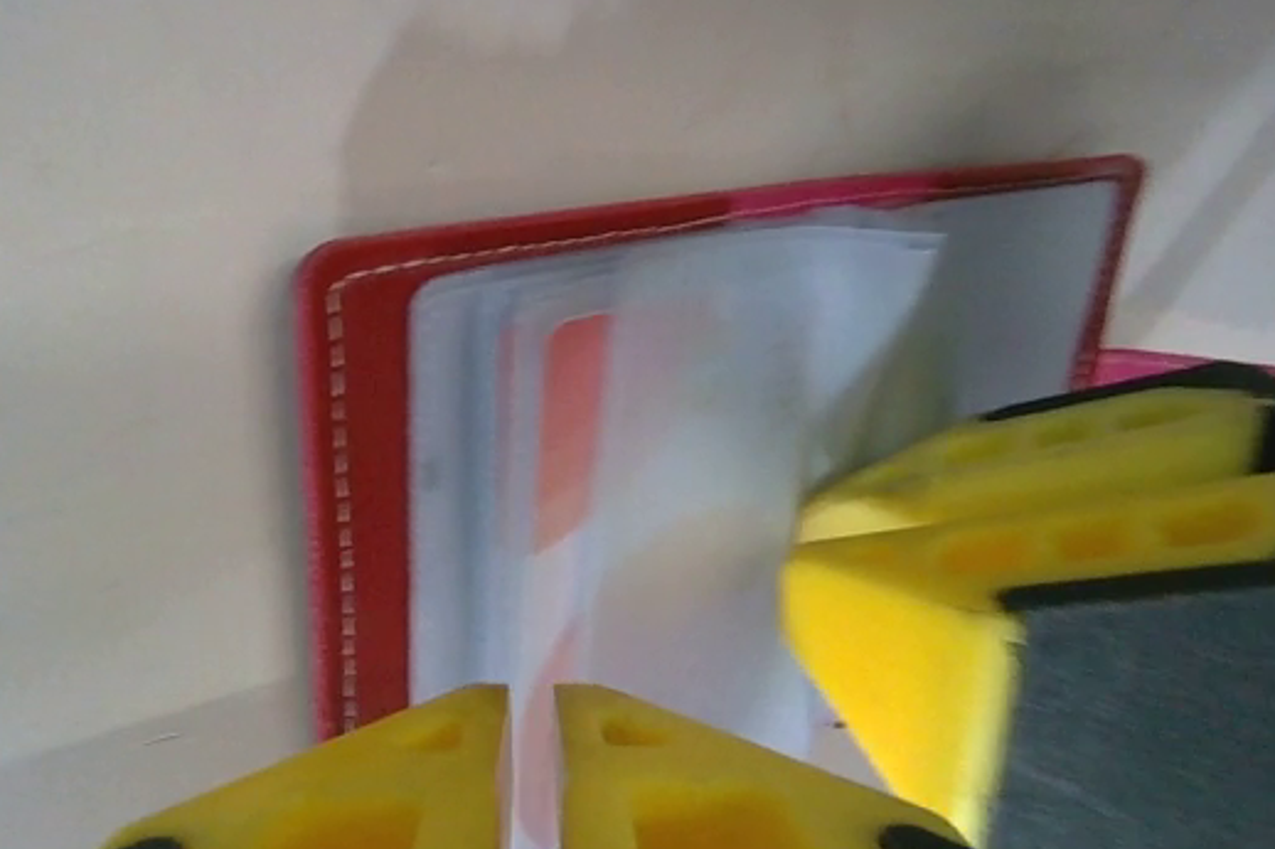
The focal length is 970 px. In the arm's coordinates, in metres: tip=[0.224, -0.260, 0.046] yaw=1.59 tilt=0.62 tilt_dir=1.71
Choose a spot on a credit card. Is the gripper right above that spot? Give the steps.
Credit card: at (574, 429)
Going straight down, the gripper lands at: (420, 622)
Error right in the picture ≈ 0.020 m
Error up in the picture ≈ 0.019 m
Picture right, in the arm's axes = (cos(yaw), sin(yaw)) = (cos(1.59), sin(1.59)) = (-0.019, 1.000)
Picture up, in the arm's axes = (-sin(yaw), cos(yaw)) = (-1.000, -0.019)
Move = error right × picture right + error up × picture up = 0.020 × (-0.019, 1.000) + 0.019 × (-1.000, -0.019) = (-0.019, 0.020) m
Target = tip + move = (0.224, -0.260) + (-0.019, 0.020) = (0.205, -0.240) m
Distance to move = √((-0.019)² + 0.020²) = 0.028 m
Lined up (within 0.02 m)? 0.028 ≥ 0.02, so no
